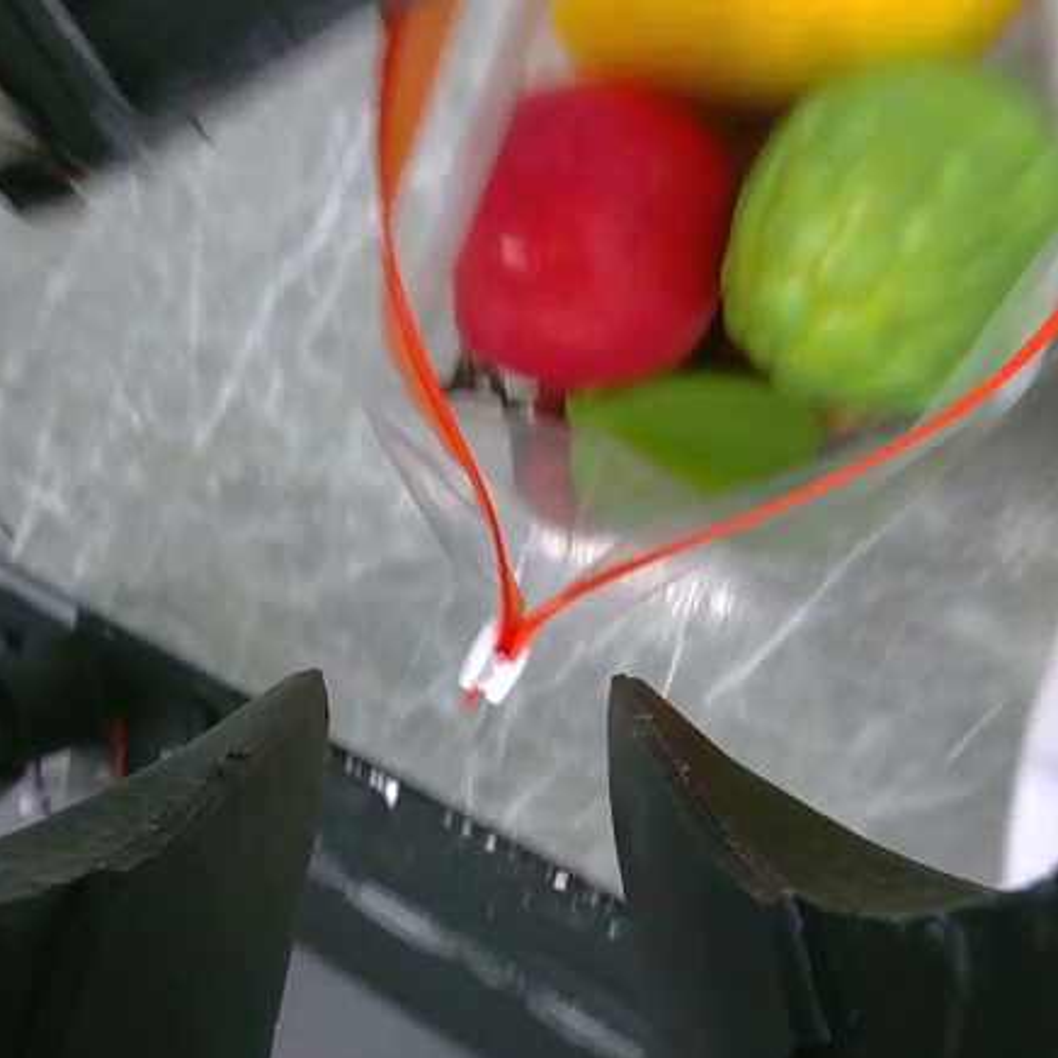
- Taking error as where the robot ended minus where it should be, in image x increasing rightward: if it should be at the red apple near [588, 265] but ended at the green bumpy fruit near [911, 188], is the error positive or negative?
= positive
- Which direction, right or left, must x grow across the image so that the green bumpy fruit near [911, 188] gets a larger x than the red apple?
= right
